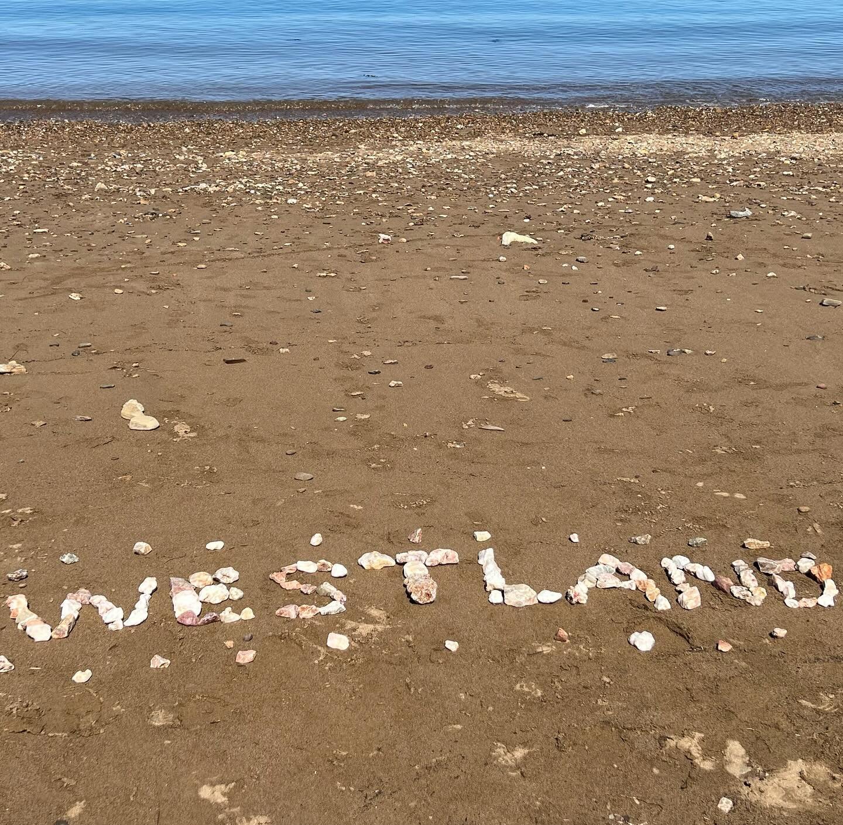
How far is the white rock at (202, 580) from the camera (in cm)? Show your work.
Endpoints: (188, 580), (213, 580)
Actual size: about 11.8 cm
Size in pixels = 213 - 188 = 25 px
Focal length: about 800 px
Depth = focal length * actual size / size in pixels = 800 * 11.8 / 25 = 377.6 cm
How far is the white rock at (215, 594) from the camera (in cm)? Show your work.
Endpoints: (198, 597), (228, 591)
Actual size: about 14.3 cm
Size in pixels = sqrt((228 - 198)^2 + (597 - 591)^2) = 31 px
Depth = focal length * actual size / size in pixels = 800 * 14.3 / 31 = 369.0 cm
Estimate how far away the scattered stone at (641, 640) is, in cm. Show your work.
Endpoints: (628, 641), (655, 641)
Actual size: about 11.8 cm
Size in pixels = 655 - 628 = 27 px
Depth = focal length * actual size / size in pixels = 800 * 11.8 / 27 = 349.6 cm
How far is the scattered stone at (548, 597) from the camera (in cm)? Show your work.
Endpoints: (537, 594), (562, 598)
Actual size: about 11.9 cm
Size in pixels = sqrt((562 - 537)^2 + (598 - 594)^2) = 25 px
Depth = focal length * actual size / size in pixels = 800 * 11.9 / 25 = 380.8 cm
